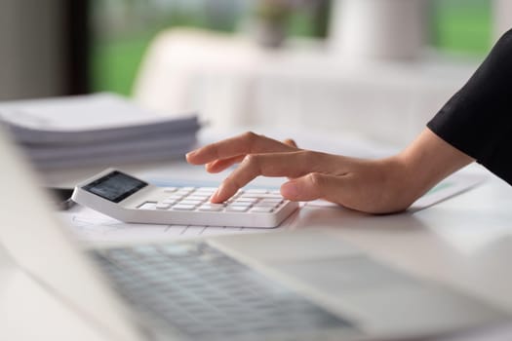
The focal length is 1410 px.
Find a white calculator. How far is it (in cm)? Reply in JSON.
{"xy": [178, 204], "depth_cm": 89.0}
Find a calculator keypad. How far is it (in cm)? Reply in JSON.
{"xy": [203, 201], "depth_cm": 89.8}
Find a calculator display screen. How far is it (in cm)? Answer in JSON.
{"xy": [115, 186], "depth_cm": 92.3}
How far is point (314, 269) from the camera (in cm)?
73.6
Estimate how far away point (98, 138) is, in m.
1.088
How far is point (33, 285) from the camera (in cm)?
74.5
